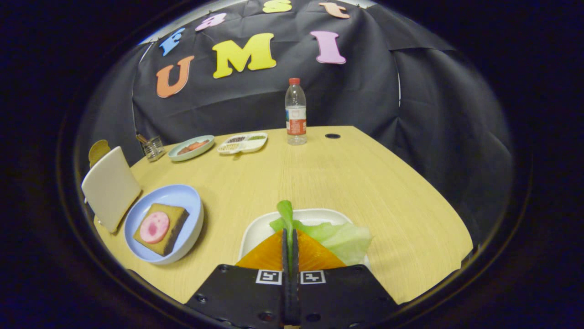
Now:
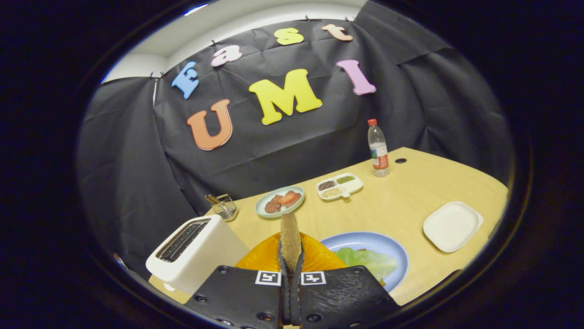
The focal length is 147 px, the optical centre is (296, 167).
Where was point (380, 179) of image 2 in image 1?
[288, 146]
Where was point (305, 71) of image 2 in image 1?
[271, 35]
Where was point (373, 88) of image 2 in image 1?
[342, 60]
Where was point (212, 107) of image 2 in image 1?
[179, 62]
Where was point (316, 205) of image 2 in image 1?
[212, 156]
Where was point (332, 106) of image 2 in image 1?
[286, 68]
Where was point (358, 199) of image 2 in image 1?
[246, 159]
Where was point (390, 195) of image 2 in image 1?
[276, 163]
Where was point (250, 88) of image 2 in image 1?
[213, 47]
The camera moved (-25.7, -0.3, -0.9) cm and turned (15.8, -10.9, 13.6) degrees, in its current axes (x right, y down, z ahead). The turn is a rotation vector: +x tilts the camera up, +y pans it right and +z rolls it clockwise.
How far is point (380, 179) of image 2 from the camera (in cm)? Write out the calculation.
Same point in image 1: (288, 146)
Lens distortion: too large to triangulate
Depth by eye: about 48.8 cm
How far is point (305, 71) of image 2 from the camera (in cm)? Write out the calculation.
Same point in image 1: (271, 35)
Lens distortion: too large to triangulate
Depth by eye: about 71.2 cm
